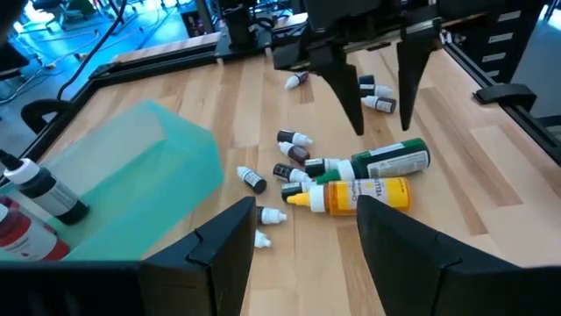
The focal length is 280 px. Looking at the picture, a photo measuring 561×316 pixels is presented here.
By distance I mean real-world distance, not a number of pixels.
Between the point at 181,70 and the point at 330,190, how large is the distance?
0.497 meters

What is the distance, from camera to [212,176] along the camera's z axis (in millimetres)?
345

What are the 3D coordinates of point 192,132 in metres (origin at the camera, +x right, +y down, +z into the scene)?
(-0.115, -0.035, 0.363)

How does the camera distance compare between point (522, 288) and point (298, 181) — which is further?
point (298, 181)

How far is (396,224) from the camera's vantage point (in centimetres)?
7.9

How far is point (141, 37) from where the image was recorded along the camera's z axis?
10.746 ft

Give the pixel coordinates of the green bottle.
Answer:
(391, 161)

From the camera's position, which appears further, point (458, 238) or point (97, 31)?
point (97, 31)

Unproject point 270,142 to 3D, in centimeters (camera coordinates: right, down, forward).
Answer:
(-1.7, -2.5, 40.1)

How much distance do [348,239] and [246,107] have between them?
286 mm

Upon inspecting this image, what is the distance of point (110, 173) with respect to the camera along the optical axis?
422 millimetres

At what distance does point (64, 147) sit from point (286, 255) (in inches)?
18.50

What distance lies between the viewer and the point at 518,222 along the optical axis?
0.254 metres

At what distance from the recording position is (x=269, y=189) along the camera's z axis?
34.1cm

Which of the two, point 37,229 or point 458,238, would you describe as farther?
point 37,229

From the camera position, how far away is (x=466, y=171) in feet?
0.995

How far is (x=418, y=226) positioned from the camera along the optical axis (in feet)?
0.253

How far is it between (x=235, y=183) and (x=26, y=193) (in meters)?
0.231
